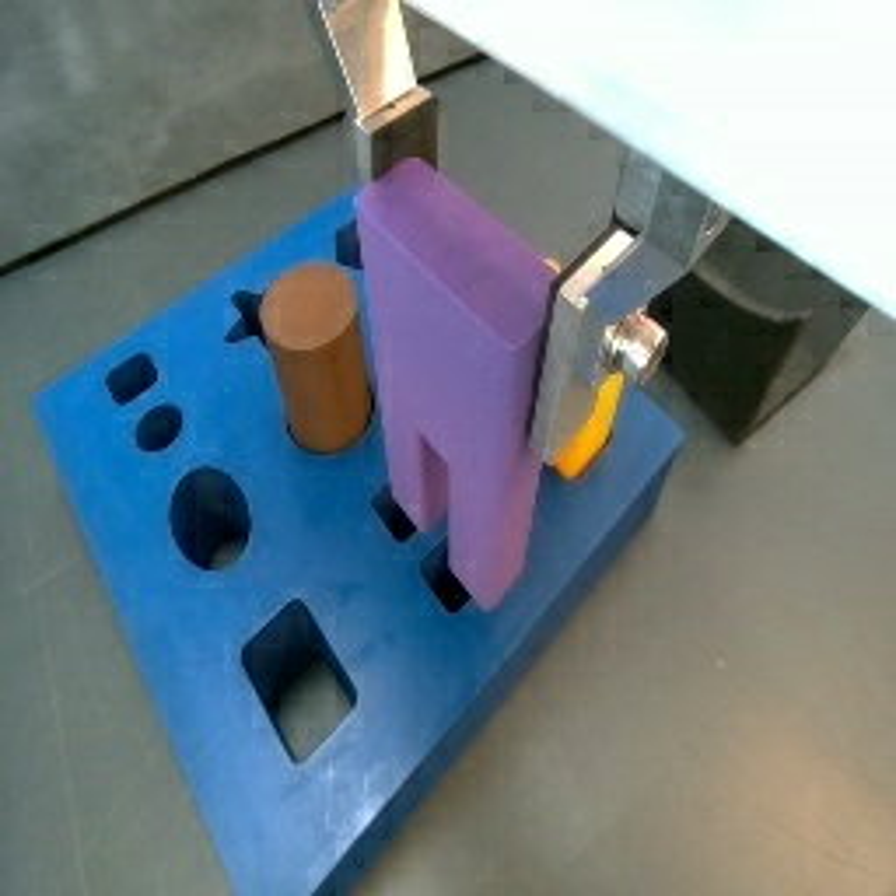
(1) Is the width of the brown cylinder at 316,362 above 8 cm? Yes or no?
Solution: no
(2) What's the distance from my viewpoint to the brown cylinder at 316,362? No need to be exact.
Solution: 22 cm
